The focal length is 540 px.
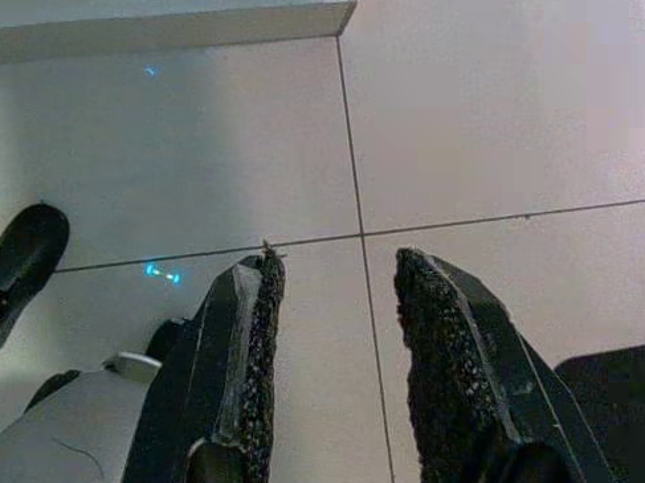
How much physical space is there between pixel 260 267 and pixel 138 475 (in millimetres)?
39

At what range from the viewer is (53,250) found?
0.617 meters

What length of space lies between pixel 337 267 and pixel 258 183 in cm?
14.8

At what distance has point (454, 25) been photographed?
73.6cm

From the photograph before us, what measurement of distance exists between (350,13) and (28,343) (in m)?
0.556

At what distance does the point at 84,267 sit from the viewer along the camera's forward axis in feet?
2.148

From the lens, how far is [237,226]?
681 mm

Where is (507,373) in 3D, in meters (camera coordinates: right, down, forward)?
(0.025, 0.018, 0.077)

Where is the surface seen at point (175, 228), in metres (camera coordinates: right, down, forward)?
(-0.185, -0.017, 0.670)

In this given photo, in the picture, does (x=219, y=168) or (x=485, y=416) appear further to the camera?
(x=219, y=168)

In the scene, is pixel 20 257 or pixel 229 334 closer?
pixel 229 334

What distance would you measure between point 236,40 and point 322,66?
4.96 inches

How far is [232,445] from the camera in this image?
7.0cm

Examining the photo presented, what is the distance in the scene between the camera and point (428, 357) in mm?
94

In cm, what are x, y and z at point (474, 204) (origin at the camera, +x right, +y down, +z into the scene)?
(20.2, -5.0, 73.1)

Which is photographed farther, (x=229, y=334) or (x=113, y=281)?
(x=113, y=281)

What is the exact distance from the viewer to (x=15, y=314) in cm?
61.5

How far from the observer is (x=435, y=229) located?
0.721m

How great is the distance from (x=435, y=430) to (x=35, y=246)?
0.621 meters

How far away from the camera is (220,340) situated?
81mm

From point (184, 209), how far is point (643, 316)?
63.6 cm
